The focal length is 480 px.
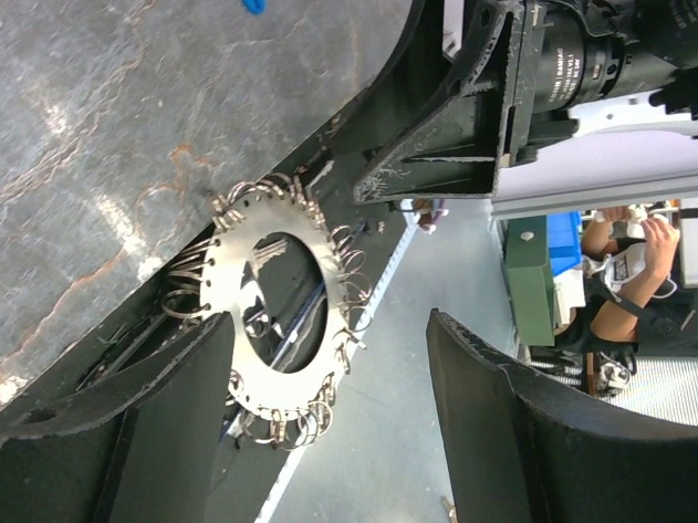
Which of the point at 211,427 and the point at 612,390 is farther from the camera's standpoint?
the point at 612,390

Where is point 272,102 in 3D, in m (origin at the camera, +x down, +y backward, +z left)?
(-0.102, -0.306, 0.049)

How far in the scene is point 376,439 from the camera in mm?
389

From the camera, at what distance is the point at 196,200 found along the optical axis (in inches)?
9.57

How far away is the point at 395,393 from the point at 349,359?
0.094 meters

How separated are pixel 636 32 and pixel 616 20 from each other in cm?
1.2

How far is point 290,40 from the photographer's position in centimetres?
33.1

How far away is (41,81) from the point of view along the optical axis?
0.583ft

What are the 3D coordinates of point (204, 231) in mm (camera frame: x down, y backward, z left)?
(-16, -253, 77)

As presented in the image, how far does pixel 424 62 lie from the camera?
29.2 cm

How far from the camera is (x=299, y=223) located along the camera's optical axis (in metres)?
0.314

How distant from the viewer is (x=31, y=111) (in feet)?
0.569

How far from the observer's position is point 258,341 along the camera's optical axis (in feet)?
0.895

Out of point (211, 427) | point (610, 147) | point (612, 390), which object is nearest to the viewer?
point (211, 427)

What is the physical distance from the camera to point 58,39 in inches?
7.27

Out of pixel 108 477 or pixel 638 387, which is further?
pixel 638 387

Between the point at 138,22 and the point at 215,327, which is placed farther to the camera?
the point at 138,22

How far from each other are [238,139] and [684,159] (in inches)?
27.01

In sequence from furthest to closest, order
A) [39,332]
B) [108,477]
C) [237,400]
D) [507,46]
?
[237,400] → [507,46] → [39,332] → [108,477]

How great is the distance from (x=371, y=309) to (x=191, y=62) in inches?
9.21

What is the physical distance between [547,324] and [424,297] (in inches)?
18.44

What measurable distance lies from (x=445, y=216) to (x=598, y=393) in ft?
9.233

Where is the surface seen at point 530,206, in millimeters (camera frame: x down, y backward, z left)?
(-92, -801, -301)
